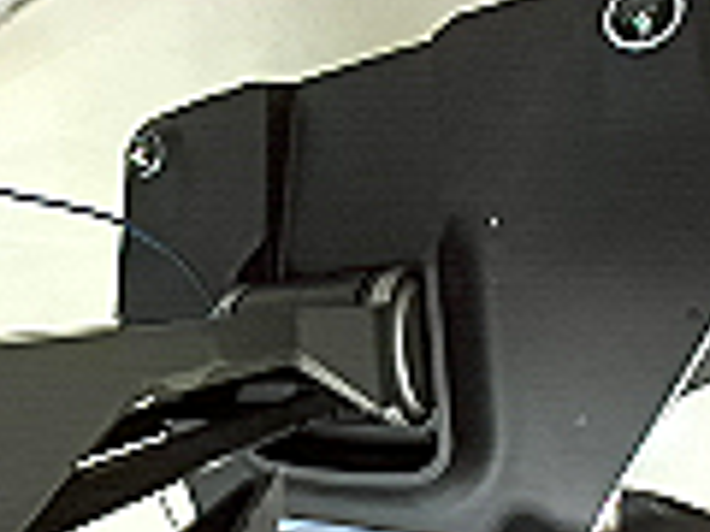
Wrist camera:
Is pixel (192, 121) located more distant from the camera compared to pixel (671, 150)? (Y/N)
Y.
Tell me how far into the scene pixel (535, 67) sits, measured from the camera. I need it in cm.
Close to 43.4 cm.
Estimate the distance between the camera and pixel (263, 452). I need it in cm.
Estimated at 48.9 cm.
Where along the depth axis is pixel (310, 138), counting from the camera? I need it in cm.
Depth: 60.0 cm.
What is the depth separation between pixel (275, 469) and pixel (310, 257), the farther of the two? I need it in cm.
Depth difference is 9.6 cm.
